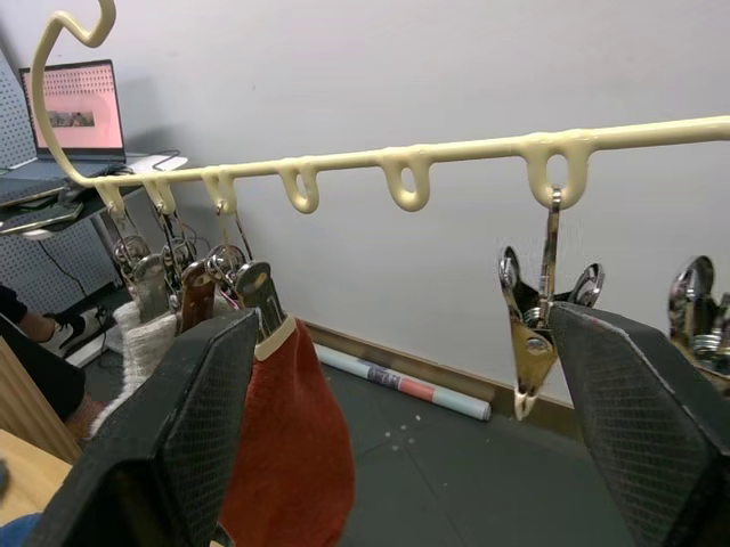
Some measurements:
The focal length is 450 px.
Need the closer of the spot at pixel column 675, row 441 and the spot at pixel column 592, row 386 to the camera. Answer in a sentence.
The spot at pixel column 675, row 441 sits closer.
Work out how far the spot at pixel column 591, row 426 is from the spot at pixel column 136, row 291. Tell me briefly.
Looks like 7.2 in.
Need to know the nearer one: the spot at pixel column 208, row 293 or the spot at pixel column 200, row 373. Answer in a sentence.
The spot at pixel column 200, row 373 is nearer.
